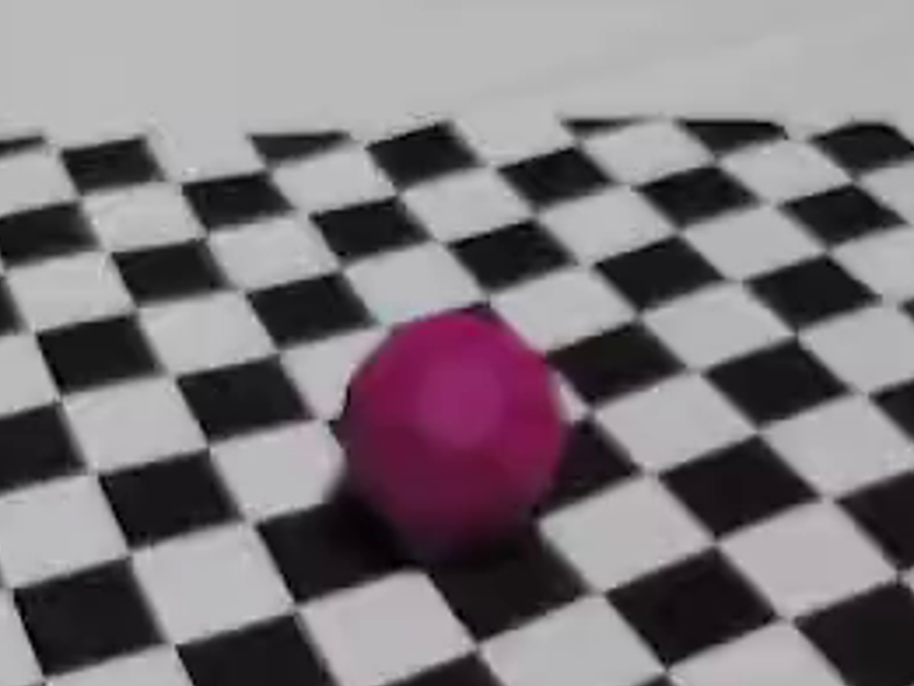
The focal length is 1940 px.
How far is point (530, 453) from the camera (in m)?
0.281
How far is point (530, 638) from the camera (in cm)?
27.8
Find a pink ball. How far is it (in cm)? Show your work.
Pixel: (449, 428)
Edge pixels: (375, 352), (531, 508)
Apparent size = √((531 − 375)² + (508 − 352)²) = 221 px
Real size ≈ 3.3 cm
Distance from the camera = focal length × real size ÷ apparent size = 1940 × 3.3 ÷ 221 = 29.0 cm
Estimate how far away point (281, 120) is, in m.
0.391
